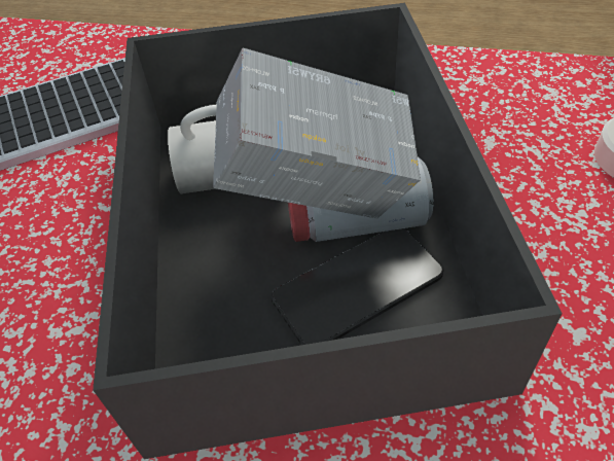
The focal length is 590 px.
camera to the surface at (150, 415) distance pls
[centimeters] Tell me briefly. Looks like 40.5 cm.
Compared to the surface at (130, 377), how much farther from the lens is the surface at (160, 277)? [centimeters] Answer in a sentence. The surface at (160, 277) is farther by 19.4 cm.
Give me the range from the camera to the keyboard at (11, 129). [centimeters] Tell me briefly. Maybe 70.2 cm.
